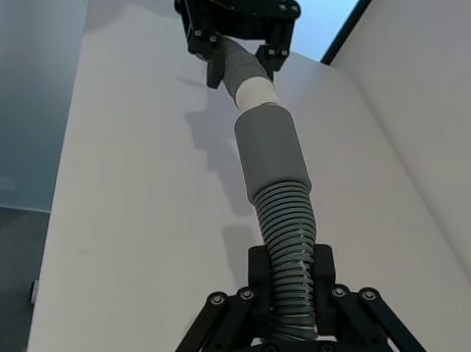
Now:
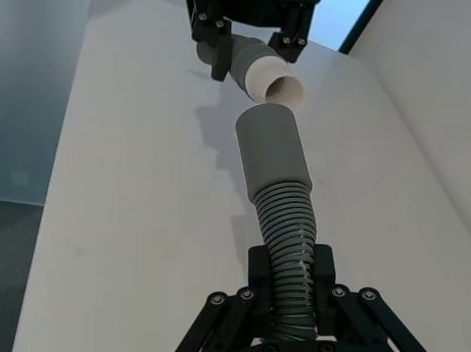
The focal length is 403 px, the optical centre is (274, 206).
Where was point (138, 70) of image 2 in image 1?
[132, 80]
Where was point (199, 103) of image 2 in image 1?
[190, 111]
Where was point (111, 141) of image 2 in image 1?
[109, 146]
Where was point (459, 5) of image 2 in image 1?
[432, 20]
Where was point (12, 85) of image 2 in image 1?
[2, 91]
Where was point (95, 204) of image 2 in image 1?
[96, 204]
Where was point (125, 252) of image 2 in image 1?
[124, 247]
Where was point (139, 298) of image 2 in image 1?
[138, 288]
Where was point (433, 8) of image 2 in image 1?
[409, 22]
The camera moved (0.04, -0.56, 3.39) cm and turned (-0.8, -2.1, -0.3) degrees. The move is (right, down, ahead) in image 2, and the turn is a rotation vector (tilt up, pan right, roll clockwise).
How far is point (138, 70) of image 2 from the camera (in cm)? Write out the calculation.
In image 1: (132, 80)
Lens distortion: small
Corrected for the turn = (132, 80) rotated by (0.8, 2.1, 0.3) degrees = (148, 75)
Disparity in x = 148 - 138 = 10 px
Pixels from centre = 148 - 274 = -126 px
Depth = (focal length · move right - pixels from centre · move ahead) / disparity = (403 · 0.04 - (-126) · 3.39) / 10 = (16.12 - (-427.14)) / 10 = 443.26 / 10 = 44.3 cm
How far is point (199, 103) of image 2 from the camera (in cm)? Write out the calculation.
In image 1: (190, 111)
Lens distortion: small
Corrected for the turn = (190, 111) rotated by (0.8, 2.1, 0.3) degrees = (206, 105)
Disparity in x = 206 - 199 = 7 px, too small to triangulate
Estimated depth ≈ 44.4 cm
